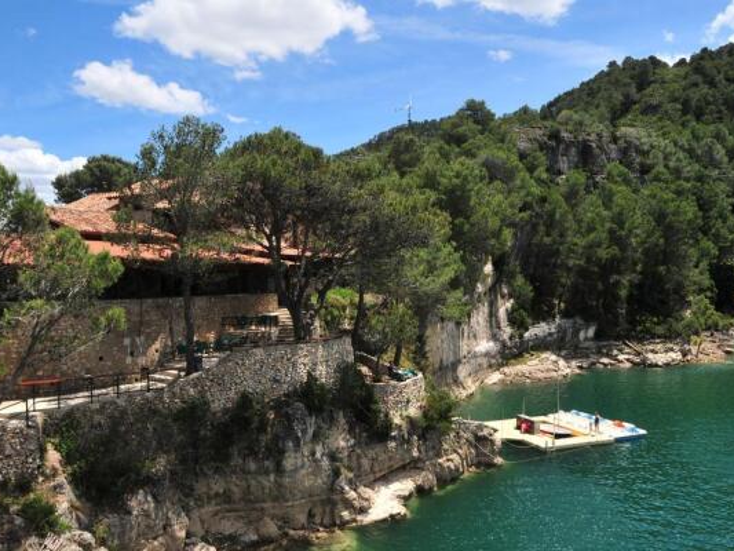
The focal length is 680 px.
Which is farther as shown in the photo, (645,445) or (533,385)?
(533,385)

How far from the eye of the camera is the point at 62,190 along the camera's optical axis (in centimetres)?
6884

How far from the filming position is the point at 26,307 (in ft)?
65.6

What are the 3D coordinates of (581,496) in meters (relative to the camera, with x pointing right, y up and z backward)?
(11.00, -11.31, -34.88)

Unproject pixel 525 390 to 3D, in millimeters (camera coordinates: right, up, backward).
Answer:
(13987, -10151, -60223)

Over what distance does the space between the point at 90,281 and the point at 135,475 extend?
7.62 metres

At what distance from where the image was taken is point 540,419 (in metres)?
47.8

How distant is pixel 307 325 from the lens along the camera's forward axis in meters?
37.6

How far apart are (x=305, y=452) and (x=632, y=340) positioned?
195 feet

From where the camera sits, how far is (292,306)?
3367 centimetres

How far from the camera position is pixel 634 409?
52773 mm

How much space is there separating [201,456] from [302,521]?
5.35m

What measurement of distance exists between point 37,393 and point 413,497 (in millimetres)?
17659

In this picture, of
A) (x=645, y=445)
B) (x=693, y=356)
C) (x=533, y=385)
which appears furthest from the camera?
(x=693, y=356)

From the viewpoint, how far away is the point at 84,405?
24.9m

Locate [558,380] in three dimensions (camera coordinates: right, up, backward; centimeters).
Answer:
(1809, -995, -6443)

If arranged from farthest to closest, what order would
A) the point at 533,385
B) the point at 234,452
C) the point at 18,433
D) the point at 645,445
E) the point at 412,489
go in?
the point at 533,385 > the point at 645,445 > the point at 412,489 > the point at 234,452 > the point at 18,433

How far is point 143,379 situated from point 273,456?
656 cm

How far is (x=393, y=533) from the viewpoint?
29.5 m

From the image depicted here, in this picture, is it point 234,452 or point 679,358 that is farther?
point 679,358

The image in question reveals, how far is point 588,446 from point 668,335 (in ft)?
136

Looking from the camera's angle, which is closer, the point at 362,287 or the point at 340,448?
the point at 340,448

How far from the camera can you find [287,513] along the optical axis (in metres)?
29.0
